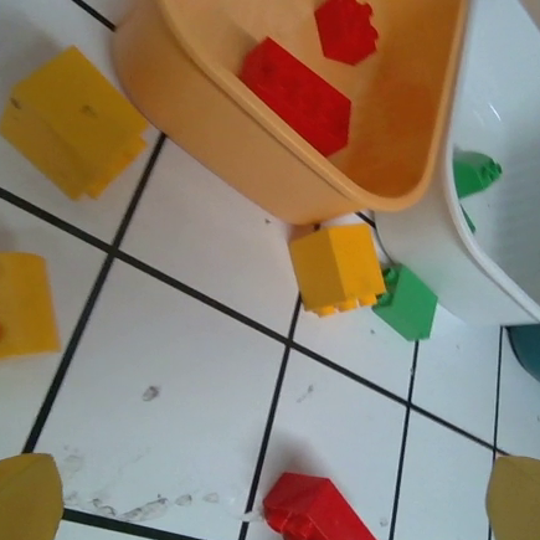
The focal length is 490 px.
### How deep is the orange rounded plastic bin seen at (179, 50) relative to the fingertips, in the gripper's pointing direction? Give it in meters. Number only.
0.128

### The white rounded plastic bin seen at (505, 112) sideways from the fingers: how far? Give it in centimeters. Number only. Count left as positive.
-20.8

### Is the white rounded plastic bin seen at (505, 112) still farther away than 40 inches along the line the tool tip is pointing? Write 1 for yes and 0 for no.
0

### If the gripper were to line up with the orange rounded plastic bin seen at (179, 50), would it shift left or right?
left

